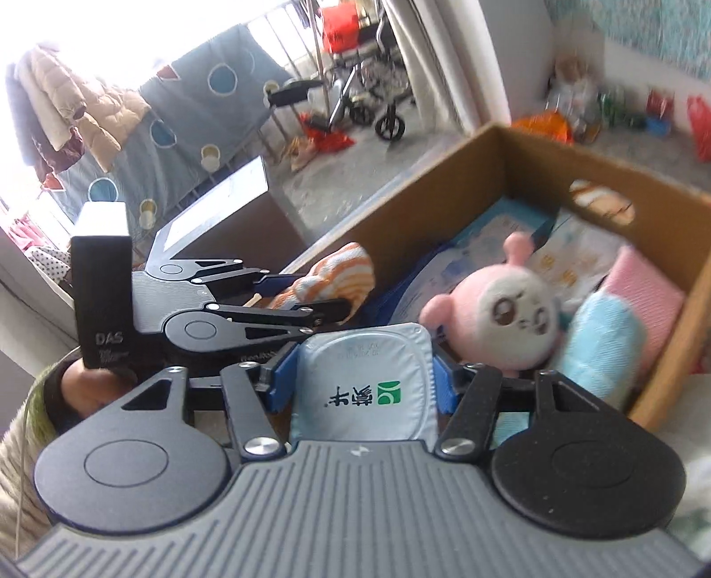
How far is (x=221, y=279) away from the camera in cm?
23.4

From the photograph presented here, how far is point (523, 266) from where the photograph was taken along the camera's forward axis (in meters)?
0.289

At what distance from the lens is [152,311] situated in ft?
0.521

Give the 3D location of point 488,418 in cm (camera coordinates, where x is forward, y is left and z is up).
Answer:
(6.6, -2.9, -3.4)

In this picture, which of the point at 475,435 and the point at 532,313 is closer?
the point at 475,435

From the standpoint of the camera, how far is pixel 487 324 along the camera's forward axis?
0.207 m

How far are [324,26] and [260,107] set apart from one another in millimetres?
666

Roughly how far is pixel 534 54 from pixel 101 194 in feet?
7.813

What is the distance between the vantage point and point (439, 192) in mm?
338

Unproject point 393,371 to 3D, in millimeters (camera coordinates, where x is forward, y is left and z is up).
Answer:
(113, -12, -36)

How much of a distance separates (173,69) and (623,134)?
2282 millimetres

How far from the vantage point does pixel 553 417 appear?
0.198 feet

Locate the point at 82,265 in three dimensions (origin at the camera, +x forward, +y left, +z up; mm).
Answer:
(112, 125, 2)

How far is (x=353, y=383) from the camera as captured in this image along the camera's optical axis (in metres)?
0.113

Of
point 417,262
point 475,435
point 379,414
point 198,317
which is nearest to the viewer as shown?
point 475,435

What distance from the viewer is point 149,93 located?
1420mm

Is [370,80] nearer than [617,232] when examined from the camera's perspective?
No

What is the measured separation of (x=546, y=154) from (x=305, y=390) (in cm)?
32.9

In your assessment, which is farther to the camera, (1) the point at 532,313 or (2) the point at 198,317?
(1) the point at 532,313

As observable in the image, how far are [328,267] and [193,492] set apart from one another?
22.4 centimetres

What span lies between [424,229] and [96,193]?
202.8 centimetres

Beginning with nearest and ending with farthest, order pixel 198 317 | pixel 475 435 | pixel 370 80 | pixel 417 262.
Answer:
pixel 475 435
pixel 198 317
pixel 417 262
pixel 370 80

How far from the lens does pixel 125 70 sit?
1.375 metres
